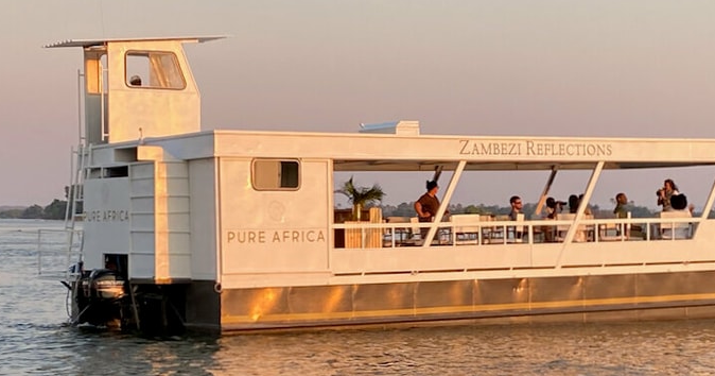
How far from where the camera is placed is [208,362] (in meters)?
22.2

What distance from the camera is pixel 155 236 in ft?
80.9

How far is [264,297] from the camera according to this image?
2468 cm

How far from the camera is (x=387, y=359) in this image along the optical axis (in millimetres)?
22693

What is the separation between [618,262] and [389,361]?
7.36 m

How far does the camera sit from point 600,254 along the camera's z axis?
2766cm

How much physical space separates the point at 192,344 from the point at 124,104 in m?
5.75

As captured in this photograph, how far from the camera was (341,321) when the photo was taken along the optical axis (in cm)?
2535

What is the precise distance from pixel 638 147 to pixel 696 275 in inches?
125

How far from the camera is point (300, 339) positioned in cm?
2460

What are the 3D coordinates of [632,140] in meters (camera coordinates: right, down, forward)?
(5.59, -0.96, 27.78)

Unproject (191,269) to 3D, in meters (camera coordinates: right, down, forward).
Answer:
(-3.00, 1.46, 24.87)

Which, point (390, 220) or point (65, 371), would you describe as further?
point (390, 220)

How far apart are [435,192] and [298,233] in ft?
12.2

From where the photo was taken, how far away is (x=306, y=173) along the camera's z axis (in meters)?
25.0

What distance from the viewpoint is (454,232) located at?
26677 mm

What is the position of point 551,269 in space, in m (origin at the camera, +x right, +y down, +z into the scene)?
(3.84, 1.61, 27.22)

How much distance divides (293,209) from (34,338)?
6579 millimetres

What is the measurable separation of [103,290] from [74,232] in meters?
3.77

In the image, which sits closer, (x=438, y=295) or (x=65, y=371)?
(x=65, y=371)
